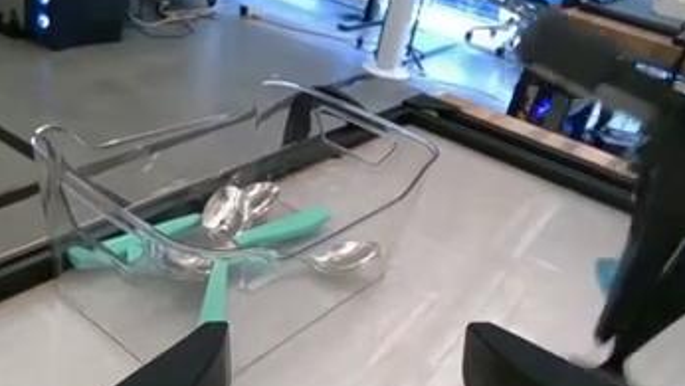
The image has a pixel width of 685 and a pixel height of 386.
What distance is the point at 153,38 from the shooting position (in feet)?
12.05

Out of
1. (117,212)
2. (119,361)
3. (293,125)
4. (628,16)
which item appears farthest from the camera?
(628,16)

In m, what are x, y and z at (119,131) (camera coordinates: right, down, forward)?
(-0.904, -0.248, 2.549)

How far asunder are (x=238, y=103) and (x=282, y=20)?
1.59 m

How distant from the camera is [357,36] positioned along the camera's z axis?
452.0 centimetres

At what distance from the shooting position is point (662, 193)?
23.3cm

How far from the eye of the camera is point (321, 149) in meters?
0.69

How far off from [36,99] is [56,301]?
2556mm

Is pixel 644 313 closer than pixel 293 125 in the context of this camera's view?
Yes

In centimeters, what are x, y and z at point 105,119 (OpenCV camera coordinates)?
(-98.7, -30.5, 261.9)

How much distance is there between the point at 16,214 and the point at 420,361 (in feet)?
5.91

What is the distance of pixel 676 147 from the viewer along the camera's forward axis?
22.7 centimetres

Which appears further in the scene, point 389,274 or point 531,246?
point 531,246

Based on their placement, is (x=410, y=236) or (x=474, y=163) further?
(x=474, y=163)

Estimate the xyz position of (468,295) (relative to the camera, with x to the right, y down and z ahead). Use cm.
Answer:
(10.0, 8.3, 52.1)

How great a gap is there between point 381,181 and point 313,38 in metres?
3.75

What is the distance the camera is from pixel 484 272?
56.0 centimetres

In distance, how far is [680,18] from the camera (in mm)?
2057

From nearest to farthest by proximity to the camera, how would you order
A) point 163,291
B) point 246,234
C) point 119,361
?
point 119,361 < point 163,291 < point 246,234

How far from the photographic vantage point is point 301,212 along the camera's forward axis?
55.6 cm

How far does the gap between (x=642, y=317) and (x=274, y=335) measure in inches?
9.44

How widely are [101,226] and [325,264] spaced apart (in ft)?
0.63

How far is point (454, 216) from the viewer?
2.120ft
